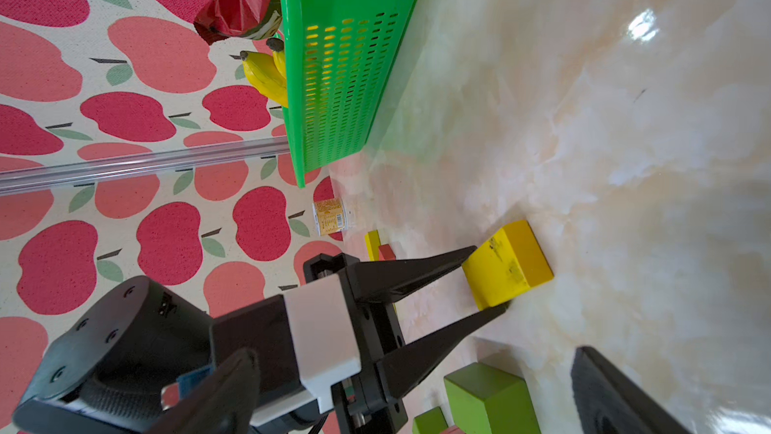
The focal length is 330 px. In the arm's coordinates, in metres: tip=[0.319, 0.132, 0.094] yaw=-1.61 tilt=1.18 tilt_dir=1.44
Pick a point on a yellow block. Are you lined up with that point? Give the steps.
Yellow block: at (504, 267)
Where the gripper would land if lowered vertically: (624, 288)
Error right in the picture ~ -0.052 m
Error up in the picture ~ -0.022 m (measured in the arm's xy plane; from this camera angle, the point appears above the landing spot)
Picture right, in the arm's axes = (cos(yaw), sin(yaw)) = (cos(-1.61), sin(-1.61)) = (-0.039, -0.999)
Picture up, in the arm's axes = (-sin(yaw), cos(yaw)) = (0.999, -0.039)
Move = error right * picture right + error up * picture up = -0.052 * (-0.039, -0.999) + (-0.022) * (0.999, -0.039) = (-0.020, 0.053) m
Target = tip + move = (0.319, 0.132) + (-0.020, 0.053) = (0.299, 0.185) m
Distance to move = sqrt((-0.020)**2 + 0.053**2) = 0.057 m
Lined up (within 0.02 m)? 0.057 >= 0.02, so no
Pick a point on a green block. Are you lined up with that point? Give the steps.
Green block: at (488, 395)
Where the gripper would land if lowered vertically: (624, 288)
Error right in the picture ~ -0.041 m
Error up in the picture ~ -0.095 m
Picture right, in the arm's axes = (cos(yaw), sin(yaw)) = (cos(-1.61), sin(-1.61)) = (-0.039, -0.999)
Picture up, in the arm's axes = (-sin(yaw), cos(yaw)) = (0.999, -0.039)
Move = error right * picture right + error up * picture up = -0.041 * (-0.039, -0.999) + (-0.095) * (0.999, -0.039) = (-0.093, 0.045) m
Target = tip + move = (0.319, 0.132) + (-0.093, 0.045) = (0.226, 0.177) m
Distance to move = sqrt((-0.093)**2 + 0.045**2) = 0.103 m
Lined up (within 0.02 m)? 0.103 >= 0.02, so no
